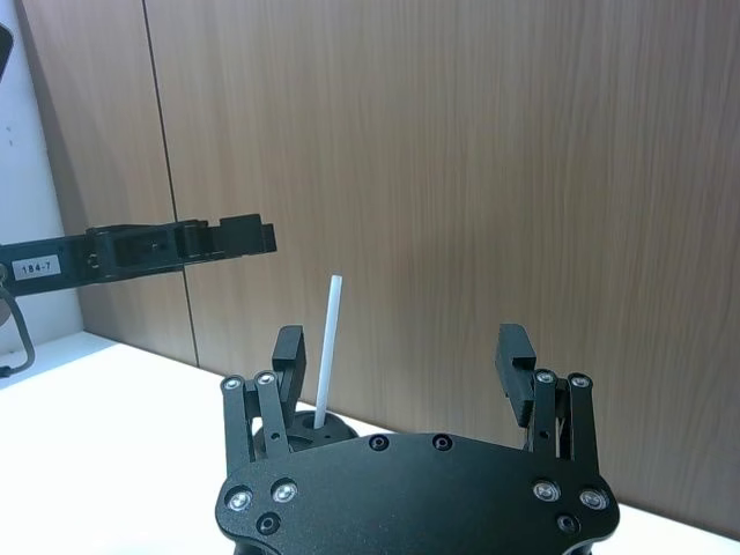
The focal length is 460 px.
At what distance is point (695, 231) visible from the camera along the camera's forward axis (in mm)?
320

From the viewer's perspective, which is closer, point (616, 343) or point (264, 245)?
point (264, 245)

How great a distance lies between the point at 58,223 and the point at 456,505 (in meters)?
1.034

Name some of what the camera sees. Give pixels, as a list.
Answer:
- straw [330, 353]

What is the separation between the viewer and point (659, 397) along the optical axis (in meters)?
0.356

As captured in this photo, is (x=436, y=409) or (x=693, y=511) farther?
(x=436, y=409)

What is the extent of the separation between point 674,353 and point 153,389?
2.130 feet

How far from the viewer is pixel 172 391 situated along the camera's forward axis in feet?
2.141

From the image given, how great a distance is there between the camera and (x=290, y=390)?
0.159 metres

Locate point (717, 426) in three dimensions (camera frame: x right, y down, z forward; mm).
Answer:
(260, 113, 339)

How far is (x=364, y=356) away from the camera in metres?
0.512

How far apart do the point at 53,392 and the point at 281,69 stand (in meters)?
0.563

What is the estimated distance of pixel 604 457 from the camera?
0.390m

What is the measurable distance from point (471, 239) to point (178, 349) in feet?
1.767

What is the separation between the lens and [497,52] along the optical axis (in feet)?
1.198

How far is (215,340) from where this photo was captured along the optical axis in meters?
0.665

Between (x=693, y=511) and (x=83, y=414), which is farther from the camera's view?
(x=83, y=414)

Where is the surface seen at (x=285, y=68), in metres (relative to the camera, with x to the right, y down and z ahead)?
(-0.094, -0.223, 0.485)
